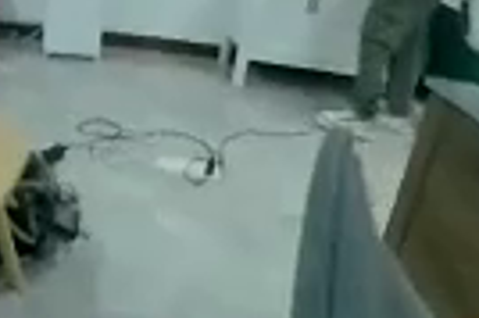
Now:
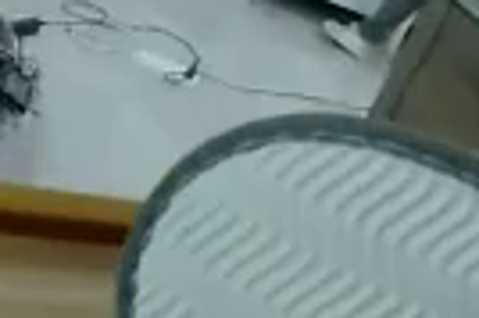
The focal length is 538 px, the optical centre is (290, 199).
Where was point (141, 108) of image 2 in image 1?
[175, 211]
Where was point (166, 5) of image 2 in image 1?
[170, 105]
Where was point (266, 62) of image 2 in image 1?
[275, 142]
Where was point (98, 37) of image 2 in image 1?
[119, 150]
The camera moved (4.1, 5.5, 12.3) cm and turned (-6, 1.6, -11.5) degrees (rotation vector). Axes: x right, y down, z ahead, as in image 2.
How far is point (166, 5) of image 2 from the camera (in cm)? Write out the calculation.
In image 1: (170, 105)
Lens distortion: too large to triangulate
Depth by eye ~ 214.2 cm
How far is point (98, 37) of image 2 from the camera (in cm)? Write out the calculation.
In image 1: (119, 150)
Lens distortion: too large to triangulate
Depth by eye ~ 170.6 cm
